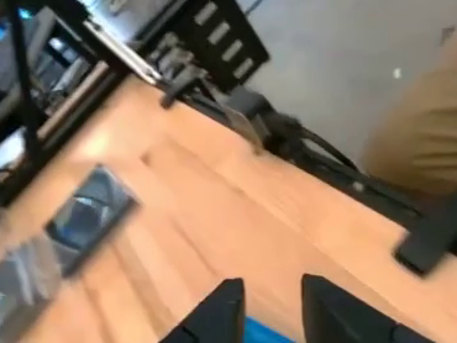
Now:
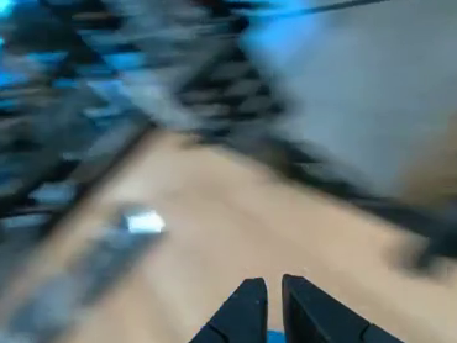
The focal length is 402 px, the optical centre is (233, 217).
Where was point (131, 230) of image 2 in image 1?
[103, 197]
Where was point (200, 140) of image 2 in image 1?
[175, 93]
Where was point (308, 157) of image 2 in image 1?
[290, 131]
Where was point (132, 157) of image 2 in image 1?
[98, 112]
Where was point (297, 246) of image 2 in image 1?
[280, 227]
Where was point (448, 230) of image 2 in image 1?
[435, 222]
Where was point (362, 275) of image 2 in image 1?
[347, 263]
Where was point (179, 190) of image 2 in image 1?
[152, 155]
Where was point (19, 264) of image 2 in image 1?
out of view
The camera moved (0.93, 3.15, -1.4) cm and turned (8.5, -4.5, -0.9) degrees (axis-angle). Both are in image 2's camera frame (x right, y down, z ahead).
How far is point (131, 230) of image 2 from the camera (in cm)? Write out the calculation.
In image 1: (103, 197)
Lens distortion: small
With the camera's turn undone = (103, 197) rotated by (-8.5, 4.5, 0.9) degrees = (137, 255)
Shift in y = 255 - 230 = 25 px
Pixels from centre = 255 - 217 = 38 px
Depth = (focal length · move down - pixels from centre · move ahead) / shift = (402 · 3.15 - 38 · (-1.4)) / 25 = (1266.3 - (-53.2)) / 25 = 1319.5 / 25 = 52.8 cm
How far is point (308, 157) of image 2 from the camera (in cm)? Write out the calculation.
In image 1: (290, 131)
Lens distortion: small
With the camera's turn undone = (290, 131) rotated by (-8.5, 4.5, 0.9) degrees = (322, 192)
Shift in y = 192 - 157 = 35 px
Pixels from centre = 192 - 217 = -25 px
Depth = (focal length · move down - pixels from centre · move ahead) / shift = (402 · 3.15 - (-25) · (-1.4)) / 35 = (1266.3 - 35) / 35 = 1231.3 / 35 = 35.2 cm
